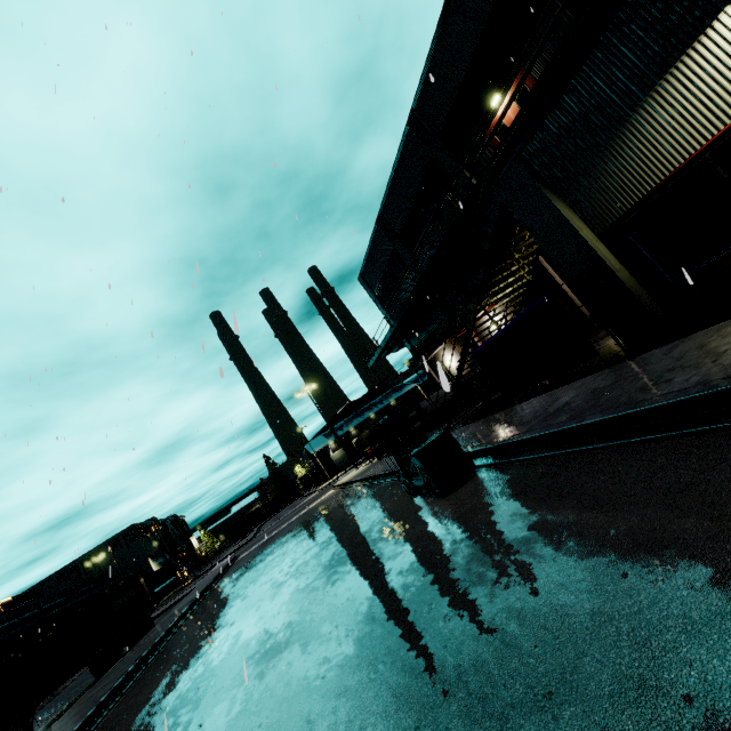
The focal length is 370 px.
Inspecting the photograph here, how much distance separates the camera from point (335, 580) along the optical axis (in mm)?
7625

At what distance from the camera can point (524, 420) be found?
8.69 m

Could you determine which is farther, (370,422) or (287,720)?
(370,422)

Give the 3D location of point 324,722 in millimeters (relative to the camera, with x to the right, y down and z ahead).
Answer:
(-392, 3448, 3531)

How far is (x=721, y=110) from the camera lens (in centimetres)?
527

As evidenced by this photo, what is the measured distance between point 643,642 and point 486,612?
59.6 inches

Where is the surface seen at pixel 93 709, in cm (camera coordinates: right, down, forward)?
(-735, 930, 987)

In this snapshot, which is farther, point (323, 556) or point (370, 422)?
point (370, 422)

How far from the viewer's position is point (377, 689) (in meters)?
3.48

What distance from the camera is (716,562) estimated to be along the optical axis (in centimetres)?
244

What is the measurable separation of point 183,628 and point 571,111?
21085 millimetres

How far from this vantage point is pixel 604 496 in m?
4.04

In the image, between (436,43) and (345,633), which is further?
(436,43)

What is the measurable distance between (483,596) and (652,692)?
6.30ft

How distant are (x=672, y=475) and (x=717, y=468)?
393mm

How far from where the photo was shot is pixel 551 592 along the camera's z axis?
125 inches

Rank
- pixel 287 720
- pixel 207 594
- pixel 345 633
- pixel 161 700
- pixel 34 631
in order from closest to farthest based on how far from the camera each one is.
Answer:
pixel 287 720 → pixel 345 633 → pixel 161 700 → pixel 34 631 → pixel 207 594

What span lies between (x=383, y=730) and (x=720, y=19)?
357 inches

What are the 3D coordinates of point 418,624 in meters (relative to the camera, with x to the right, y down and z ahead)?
(0.59, 2.88, 4.07)

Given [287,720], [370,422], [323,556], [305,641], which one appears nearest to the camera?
[287,720]

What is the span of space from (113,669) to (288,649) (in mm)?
15158

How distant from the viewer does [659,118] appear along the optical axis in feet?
19.2

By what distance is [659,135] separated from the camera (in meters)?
5.96
